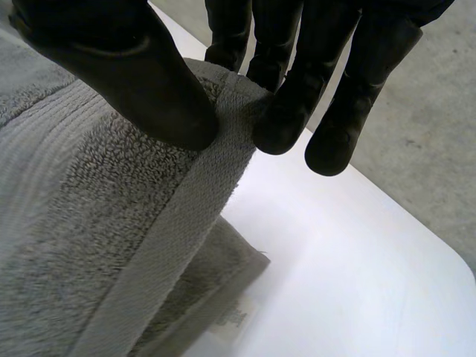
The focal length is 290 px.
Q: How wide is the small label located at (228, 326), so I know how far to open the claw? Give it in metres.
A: 0.020 metres, roughly.
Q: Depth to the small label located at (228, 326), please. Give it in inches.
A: That's 9.1 inches.
